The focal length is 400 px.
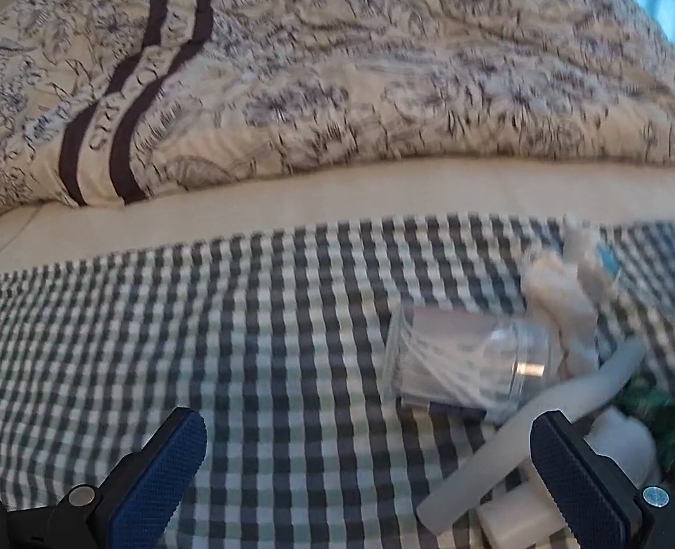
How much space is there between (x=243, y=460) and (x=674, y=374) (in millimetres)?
298

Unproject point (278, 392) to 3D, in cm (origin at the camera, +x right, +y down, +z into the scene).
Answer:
(-3.8, 7.3, 23.7)

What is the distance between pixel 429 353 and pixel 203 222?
0.882ft

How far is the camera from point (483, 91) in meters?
0.386

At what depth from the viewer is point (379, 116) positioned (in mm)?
386

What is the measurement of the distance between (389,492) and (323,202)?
27.3cm

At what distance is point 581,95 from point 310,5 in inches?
18.74

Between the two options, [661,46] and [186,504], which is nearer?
[186,504]

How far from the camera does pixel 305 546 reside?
0.553 ft

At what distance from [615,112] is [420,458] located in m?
0.459

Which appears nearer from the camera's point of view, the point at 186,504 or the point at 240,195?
the point at 186,504

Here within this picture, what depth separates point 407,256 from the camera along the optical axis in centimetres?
31.4

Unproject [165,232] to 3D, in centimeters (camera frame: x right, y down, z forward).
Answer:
(-17.6, -4.5, 37.9)

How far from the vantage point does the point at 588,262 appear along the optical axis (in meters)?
0.235

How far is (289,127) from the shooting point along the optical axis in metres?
0.394

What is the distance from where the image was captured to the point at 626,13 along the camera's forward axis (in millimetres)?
466

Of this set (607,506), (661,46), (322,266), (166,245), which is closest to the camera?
(607,506)

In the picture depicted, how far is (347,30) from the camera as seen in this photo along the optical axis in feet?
1.831

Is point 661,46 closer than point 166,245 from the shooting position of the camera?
No

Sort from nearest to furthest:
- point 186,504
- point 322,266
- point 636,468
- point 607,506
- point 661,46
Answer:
point 607,506 → point 636,468 → point 186,504 → point 322,266 → point 661,46

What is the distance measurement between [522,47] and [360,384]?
534 millimetres

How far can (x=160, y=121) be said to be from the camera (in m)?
0.420

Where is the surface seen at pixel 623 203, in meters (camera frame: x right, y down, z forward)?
(0.312, -0.085, 0.350)
